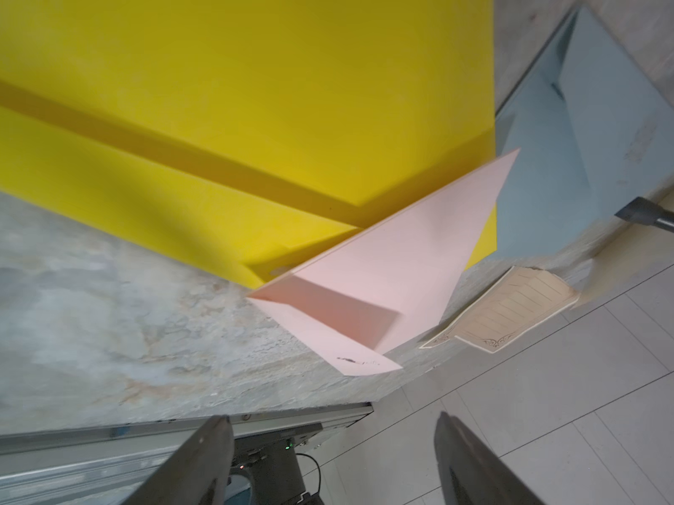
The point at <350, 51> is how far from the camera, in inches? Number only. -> 2.6
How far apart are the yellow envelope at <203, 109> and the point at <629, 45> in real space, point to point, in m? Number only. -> 0.148
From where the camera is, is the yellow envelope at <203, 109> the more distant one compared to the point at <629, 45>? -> nope
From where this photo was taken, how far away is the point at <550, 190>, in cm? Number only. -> 16.6
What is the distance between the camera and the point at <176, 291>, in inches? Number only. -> 3.9
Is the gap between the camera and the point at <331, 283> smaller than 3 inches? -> nope
